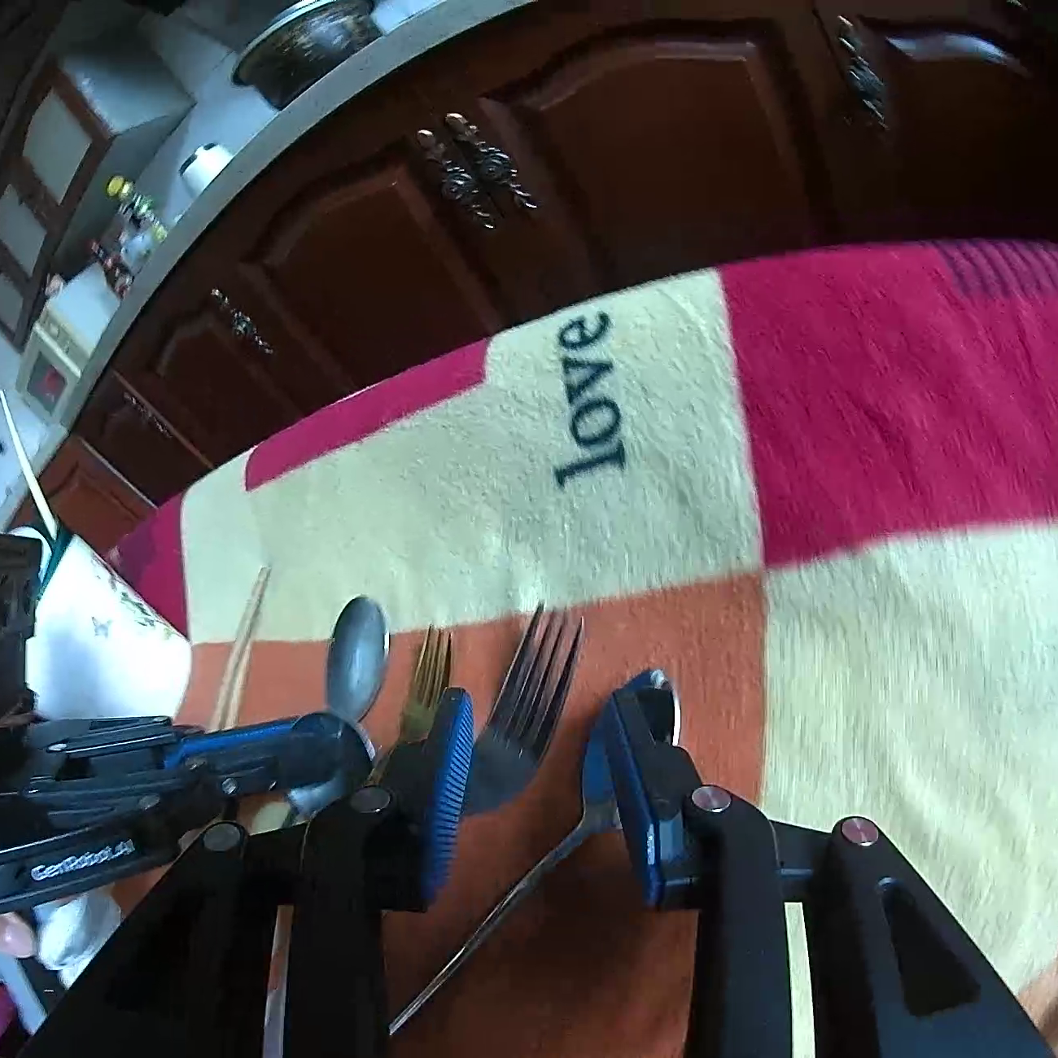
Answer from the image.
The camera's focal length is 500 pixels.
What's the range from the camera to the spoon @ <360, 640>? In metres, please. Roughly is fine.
0.18 metres, roughly.
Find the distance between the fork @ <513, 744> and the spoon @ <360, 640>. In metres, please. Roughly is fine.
Roughly 0.08 metres in a straight line.
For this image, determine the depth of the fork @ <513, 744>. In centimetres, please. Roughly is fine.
Estimated at 14 centimetres.
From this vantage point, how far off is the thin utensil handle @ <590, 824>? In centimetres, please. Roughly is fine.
It's roughly 12 centimetres from the lens.
